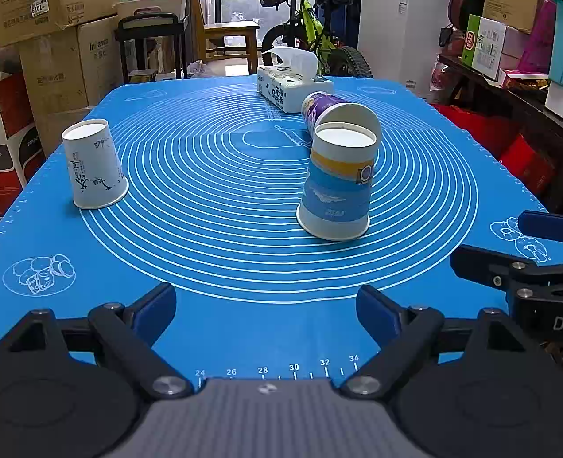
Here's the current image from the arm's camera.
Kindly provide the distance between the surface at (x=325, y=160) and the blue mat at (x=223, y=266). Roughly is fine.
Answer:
Approx. 113 mm
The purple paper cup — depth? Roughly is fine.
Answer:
Approx. 329 mm
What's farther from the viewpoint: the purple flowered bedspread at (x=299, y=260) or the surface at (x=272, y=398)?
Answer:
This photo doesn't show any purple flowered bedspread.
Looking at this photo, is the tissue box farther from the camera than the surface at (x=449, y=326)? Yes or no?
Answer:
Yes
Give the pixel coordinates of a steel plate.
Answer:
This image doesn't seem to have a steel plate in it.
